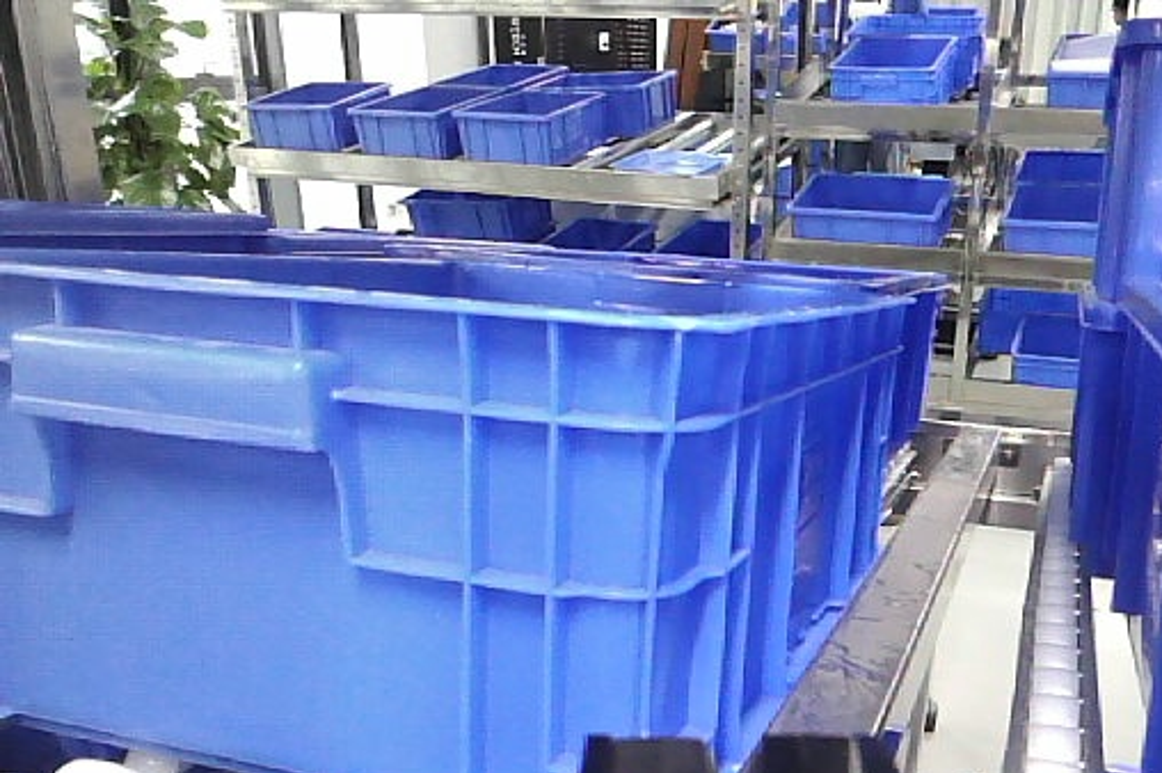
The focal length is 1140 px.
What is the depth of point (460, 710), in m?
0.333
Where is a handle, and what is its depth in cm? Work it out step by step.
Location: (211, 389)
Opposite edges: (168, 433), (179, 338)
Span in pixels = √((179 − 168)² + (433 − 338)²) = 96 px
Real span ≈ 2.7 cm
Depth = focal length × real span / span in pixels = 1140 × 2.7 / 96 = 32.1 cm
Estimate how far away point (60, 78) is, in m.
0.910
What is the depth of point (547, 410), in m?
0.306
